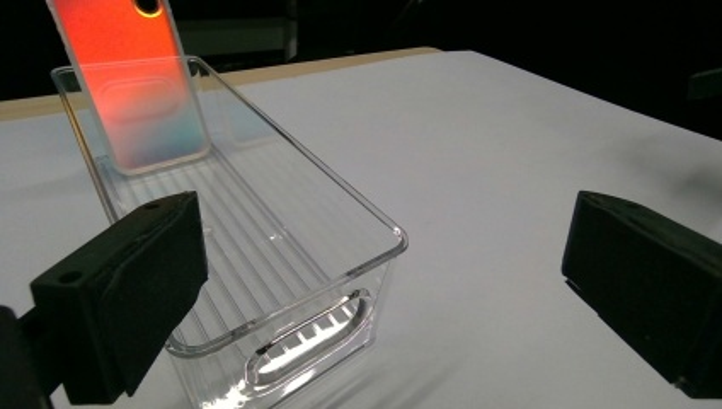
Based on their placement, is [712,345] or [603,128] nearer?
[712,345]

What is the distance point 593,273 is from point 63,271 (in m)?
0.10

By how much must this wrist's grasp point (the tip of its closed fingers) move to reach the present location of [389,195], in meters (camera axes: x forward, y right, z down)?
(0.199, 0.014, -0.010)

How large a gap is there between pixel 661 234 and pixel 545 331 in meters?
0.18

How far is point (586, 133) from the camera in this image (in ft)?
1.53

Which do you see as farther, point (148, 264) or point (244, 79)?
point (244, 79)

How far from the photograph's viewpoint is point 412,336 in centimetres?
20.8

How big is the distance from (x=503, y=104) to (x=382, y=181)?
280mm

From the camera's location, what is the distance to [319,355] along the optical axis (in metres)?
0.18

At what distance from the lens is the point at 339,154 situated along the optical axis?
13.81 inches

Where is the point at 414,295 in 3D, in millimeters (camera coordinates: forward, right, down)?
(231, 34, 57)

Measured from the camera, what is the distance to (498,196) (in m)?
0.33

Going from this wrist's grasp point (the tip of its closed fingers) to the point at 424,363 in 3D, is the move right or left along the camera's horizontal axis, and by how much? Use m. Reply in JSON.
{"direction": "right", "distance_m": 0.025}

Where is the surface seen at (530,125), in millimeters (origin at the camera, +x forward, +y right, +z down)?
(463, 214, -100)

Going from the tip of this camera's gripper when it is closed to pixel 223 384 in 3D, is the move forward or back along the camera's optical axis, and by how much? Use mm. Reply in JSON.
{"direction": "forward", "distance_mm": 30}

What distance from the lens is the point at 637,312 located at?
0.236ft

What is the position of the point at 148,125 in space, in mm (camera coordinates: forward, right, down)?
(284, -163, -61)

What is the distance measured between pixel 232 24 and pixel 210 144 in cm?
156.2

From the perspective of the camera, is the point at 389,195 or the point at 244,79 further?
the point at 244,79

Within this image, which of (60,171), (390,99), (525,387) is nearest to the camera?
(525,387)

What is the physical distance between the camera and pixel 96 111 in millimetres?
260

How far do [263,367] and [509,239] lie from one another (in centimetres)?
20.9

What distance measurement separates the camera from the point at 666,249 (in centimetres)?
6.6

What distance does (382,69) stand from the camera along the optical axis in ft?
1.82

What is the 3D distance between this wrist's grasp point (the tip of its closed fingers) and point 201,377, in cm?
9.1

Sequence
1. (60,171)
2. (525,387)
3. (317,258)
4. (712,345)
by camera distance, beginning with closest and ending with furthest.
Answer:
1. (712,345)
2. (525,387)
3. (317,258)
4. (60,171)

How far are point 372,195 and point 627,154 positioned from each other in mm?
336
